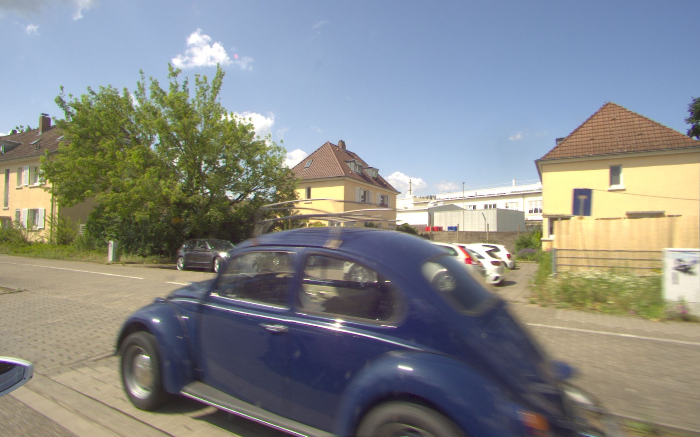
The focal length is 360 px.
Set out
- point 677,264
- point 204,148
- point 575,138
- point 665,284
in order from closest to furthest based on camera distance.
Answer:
point 677,264
point 665,284
point 204,148
point 575,138

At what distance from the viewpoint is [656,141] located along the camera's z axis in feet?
67.5

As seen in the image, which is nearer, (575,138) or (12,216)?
(575,138)

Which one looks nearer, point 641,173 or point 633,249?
point 633,249

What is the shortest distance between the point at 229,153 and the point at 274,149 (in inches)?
157

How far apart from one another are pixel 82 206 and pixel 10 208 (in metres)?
6.60

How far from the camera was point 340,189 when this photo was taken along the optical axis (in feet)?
101

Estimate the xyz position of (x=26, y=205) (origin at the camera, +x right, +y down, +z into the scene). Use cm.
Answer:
(-2279, -134, 2521)

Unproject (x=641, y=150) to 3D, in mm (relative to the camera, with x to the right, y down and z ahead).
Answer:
(16816, -4166, 20648)

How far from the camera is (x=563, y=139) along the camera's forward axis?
25.2 metres

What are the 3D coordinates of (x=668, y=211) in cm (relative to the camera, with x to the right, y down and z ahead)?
(1769, -73, 1991)

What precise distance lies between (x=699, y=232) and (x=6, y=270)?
798 inches

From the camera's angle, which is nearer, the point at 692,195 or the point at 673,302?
the point at 673,302

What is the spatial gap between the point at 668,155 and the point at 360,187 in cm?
2133

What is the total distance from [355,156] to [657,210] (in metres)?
26.1

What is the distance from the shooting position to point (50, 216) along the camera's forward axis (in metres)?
23.8

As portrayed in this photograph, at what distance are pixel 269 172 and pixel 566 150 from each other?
1857 cm

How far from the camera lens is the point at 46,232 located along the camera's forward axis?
24.0m

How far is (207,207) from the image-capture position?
19775mm

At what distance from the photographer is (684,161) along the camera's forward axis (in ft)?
64.5

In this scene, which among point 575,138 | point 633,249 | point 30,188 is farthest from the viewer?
point 30,188

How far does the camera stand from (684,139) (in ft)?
65.6

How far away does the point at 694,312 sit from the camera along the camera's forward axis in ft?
18.8
